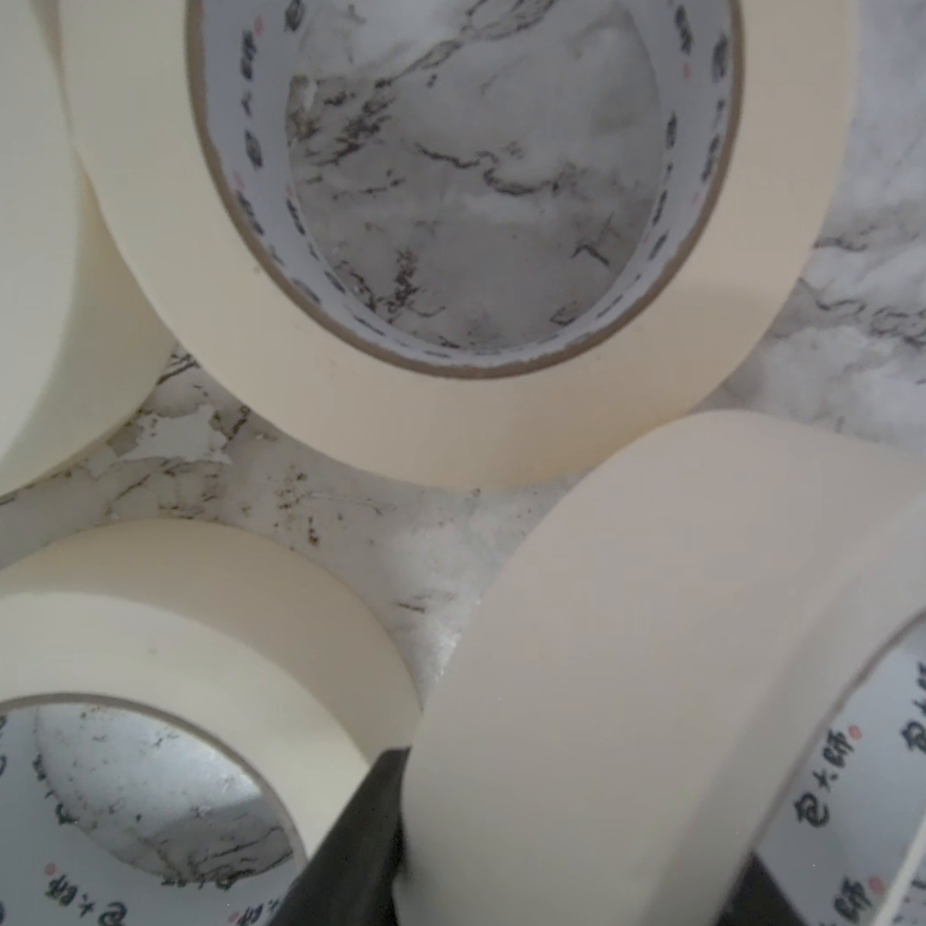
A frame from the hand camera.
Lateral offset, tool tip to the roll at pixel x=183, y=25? Left by 4.6 centimeters.
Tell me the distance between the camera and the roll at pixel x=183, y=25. Around 7.9 centimeters.
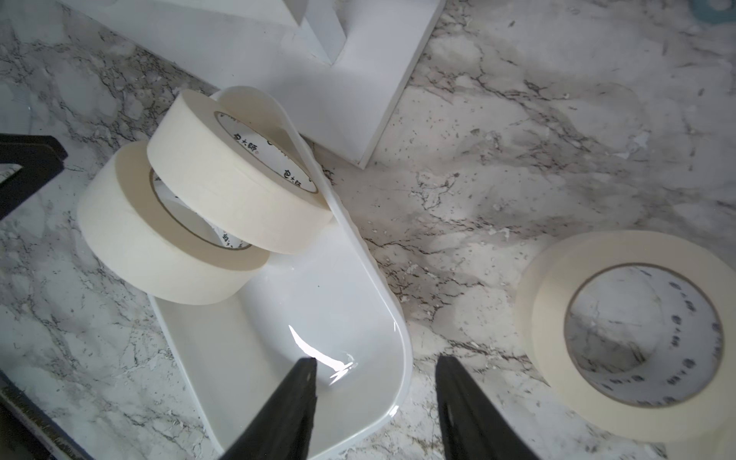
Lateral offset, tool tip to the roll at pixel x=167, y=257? Left by 10.9 centimeters.
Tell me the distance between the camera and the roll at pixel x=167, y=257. Around 13.8 centimeters.
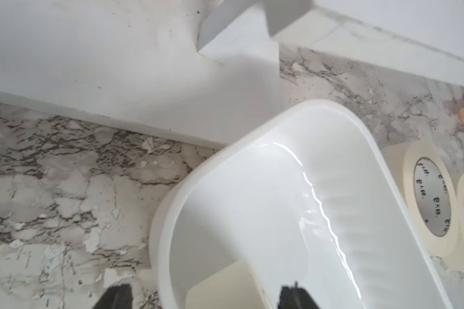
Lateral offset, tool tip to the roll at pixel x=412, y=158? Right by 23.0 centimeters.
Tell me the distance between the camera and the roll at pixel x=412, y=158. Around 35.6 centimeters.
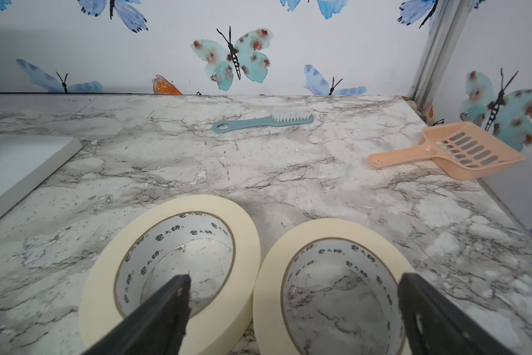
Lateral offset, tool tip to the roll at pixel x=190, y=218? Left by 8.8 centimeters.
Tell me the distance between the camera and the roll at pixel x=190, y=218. Around 19.5 centimeters.
